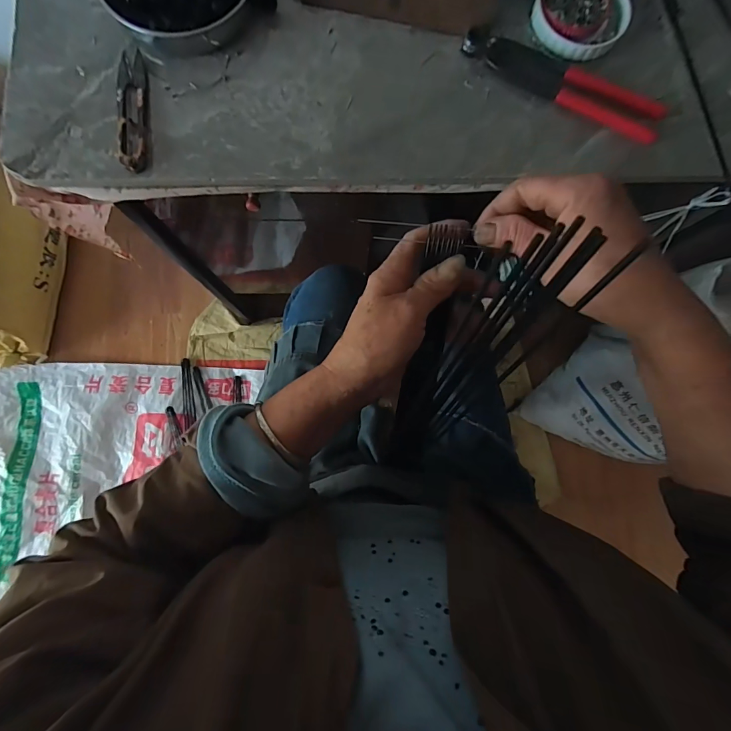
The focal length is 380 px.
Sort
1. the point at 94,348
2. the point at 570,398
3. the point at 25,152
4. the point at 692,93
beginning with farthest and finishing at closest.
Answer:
the point at 94,348, the point at 570,398, the point at 692,93, the point at 25,152

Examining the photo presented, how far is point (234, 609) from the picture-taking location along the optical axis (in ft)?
0.617

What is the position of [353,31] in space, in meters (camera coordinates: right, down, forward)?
(-0.012, -0.323, 0.372)

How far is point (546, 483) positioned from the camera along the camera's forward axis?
107.9cm

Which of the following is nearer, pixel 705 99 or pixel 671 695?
pixel 671 695

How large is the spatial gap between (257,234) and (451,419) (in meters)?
0.929

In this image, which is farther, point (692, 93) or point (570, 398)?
point (570, 398)

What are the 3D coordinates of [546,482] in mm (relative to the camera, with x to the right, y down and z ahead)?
(509, 328, 1079)

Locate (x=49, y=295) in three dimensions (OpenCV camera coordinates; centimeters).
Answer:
(-85.5, -19.0, 104.0)

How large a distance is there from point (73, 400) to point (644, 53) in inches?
52.65

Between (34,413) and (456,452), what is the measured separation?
119.4 centimetres

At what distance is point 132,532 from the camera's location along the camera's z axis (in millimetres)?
231

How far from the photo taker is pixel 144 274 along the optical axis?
112.6 centimetres

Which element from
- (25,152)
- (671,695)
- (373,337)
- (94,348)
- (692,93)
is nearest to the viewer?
(671,695)

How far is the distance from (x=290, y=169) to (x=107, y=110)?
174mm

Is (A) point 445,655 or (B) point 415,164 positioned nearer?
(A) point 445,655

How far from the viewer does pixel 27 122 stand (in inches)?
13.60

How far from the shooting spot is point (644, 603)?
0.182 metres

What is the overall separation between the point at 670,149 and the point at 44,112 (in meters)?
0.582

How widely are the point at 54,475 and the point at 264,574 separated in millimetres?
1119

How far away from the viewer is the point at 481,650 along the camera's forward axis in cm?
17.6

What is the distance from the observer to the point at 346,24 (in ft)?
1.222

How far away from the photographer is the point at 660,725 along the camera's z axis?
0.134 metres
